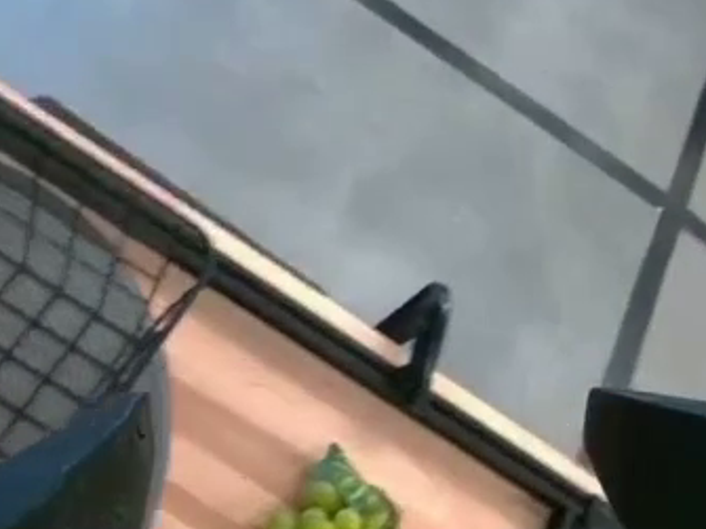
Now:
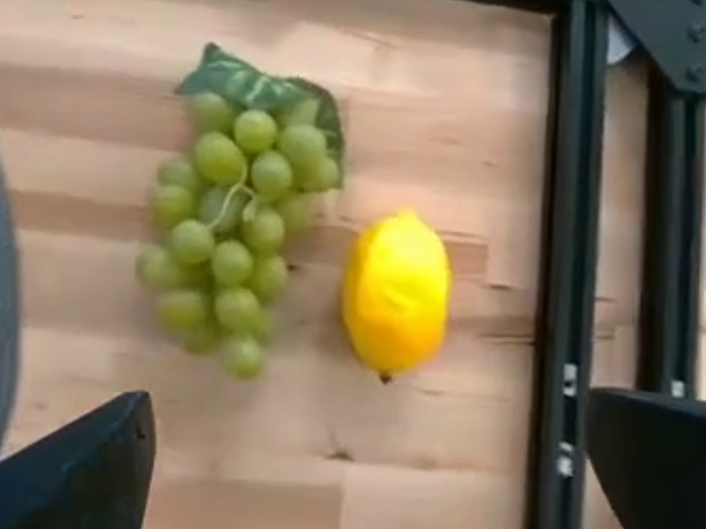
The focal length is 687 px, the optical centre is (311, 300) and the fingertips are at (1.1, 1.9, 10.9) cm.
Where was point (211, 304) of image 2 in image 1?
out of view
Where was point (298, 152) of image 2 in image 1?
out of view
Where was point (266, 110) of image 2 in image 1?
[358, 511]
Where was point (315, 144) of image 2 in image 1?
out of view
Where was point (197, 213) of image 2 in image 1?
out of view
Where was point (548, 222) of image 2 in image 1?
out of view
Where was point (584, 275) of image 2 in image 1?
out of view
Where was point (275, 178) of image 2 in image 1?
out of view
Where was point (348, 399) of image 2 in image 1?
out of view
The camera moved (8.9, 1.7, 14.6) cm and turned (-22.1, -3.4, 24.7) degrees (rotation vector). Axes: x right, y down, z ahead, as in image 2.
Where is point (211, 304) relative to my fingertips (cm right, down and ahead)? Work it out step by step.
Match in image 1: out of view, so can't triangulate
Estimated depth ≈ 27.9 cm
Right of the camera = (x − centre x) × depth / focal length = (211 − 311) × 27.9 / 687 = -4.1 cm
Down from the camera = (y − centre y) × depth / focal length = (304 − 300) × 27.9 / 687 = 0.2 cm
From the fingertips = (right, down, depth) − fingertips = (-4.1, 0.2, 27.9) − (1.1, 1.9, 10.9) = (-5.2, -1.7, 17.0) cm
Between the fingers? no
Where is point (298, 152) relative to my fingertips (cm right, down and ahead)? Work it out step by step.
Match in image 1: out of view, so can't triangulate
Estimated depth ≈ 27.6 cm
Right of the camera = (x − centre x) × depth / focal length = (298 − 311) × 27.6 / 687 = -0.5 cm
Down from the camera = (y − centre y) × depth / focal length = (152 − 300) × 27.6 / 687 = -5.9 cm
From the fingertips = (right, down, depth) − fingertips = (-0.5, -5.9, 27.6) − (1.1, 1.9, 10.9) = (-1.6, -7.8, 16.7) cm
Between the fingers? no
